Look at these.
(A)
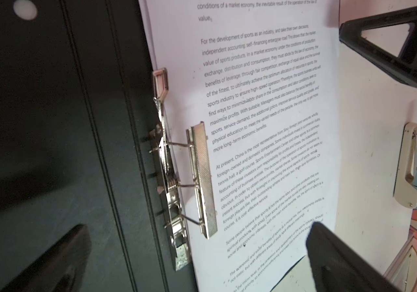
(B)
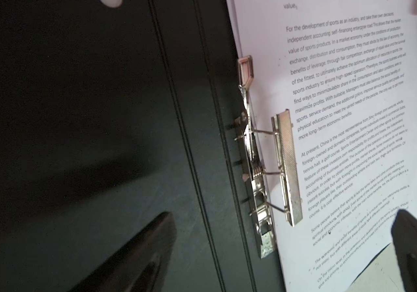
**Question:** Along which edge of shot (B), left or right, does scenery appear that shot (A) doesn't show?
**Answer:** Left.

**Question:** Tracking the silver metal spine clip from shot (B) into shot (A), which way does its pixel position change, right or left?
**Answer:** Left.

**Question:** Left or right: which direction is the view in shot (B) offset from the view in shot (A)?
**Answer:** Left.

